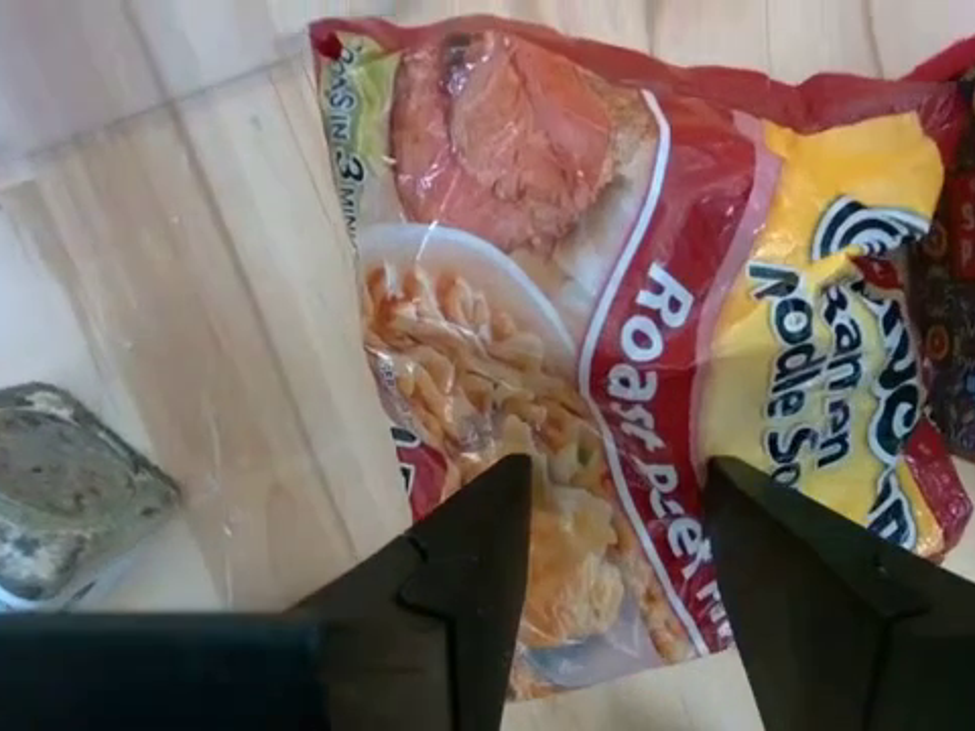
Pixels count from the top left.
Input: Starting from the centre of the picture, which direction leads away from the grey tin at 19,478, right or left?
Output: right
Input: Of the two sideways gaps around the grey tin at 19,478, is the gap to the left border the larger one?
Output: no
